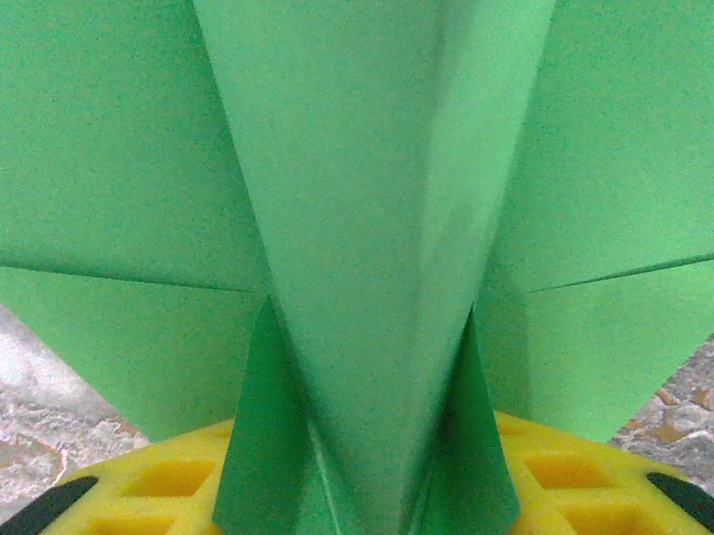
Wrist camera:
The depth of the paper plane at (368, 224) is 54 millimetres.
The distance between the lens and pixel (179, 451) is 71 millimetres.
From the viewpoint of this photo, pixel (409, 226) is 53 millimetres away.
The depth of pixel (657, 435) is 93 millimetres.
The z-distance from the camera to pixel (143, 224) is 72 millimetres.
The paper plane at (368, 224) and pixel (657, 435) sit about 85 millimetres from each other.
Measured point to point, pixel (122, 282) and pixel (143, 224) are 12 millimetres apart.
